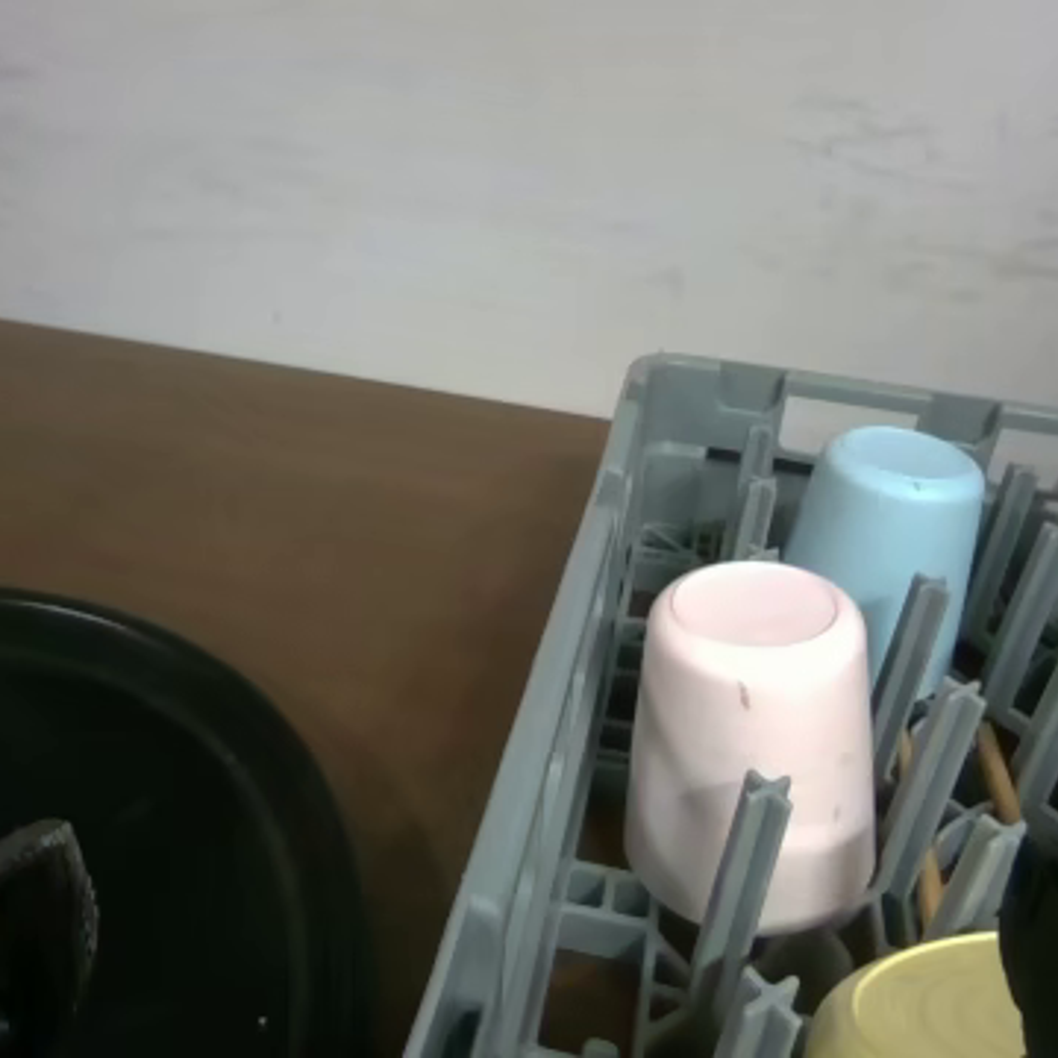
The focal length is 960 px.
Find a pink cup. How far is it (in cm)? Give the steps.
Position in the image: (756, 671)
Edges: (633, 747), (868, 747)
Size in pixels = 868 − 633 = 235 px
Actual size ≈ 6.3 cm
Depth = focal length × actual size / size in pixels = 960 × 6.3 / 235 = 25.7 cm
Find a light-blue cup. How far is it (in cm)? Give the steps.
Position in the image: (886, 527)
Edges: (794, 525), (969, 576)
Size in pixels = √((969 − 794)² + (576 − 525)²) = 182 px
Actual size ≈ 6.3 cm
Depth = focal length × actual size / size in pixels = 960 × 6.3 / 182 = 33.2 cm
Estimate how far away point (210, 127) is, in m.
0.60
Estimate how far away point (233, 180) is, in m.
0.62
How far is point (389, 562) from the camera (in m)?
0.47
